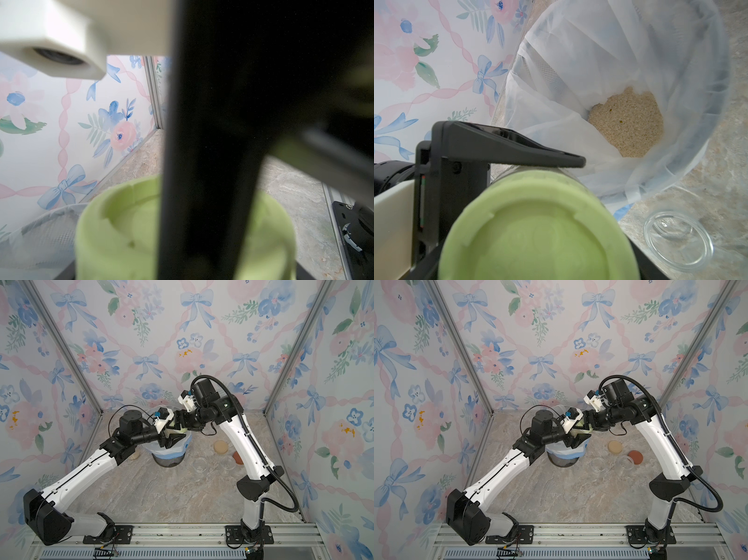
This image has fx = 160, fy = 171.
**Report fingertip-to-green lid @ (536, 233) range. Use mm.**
40 mm.

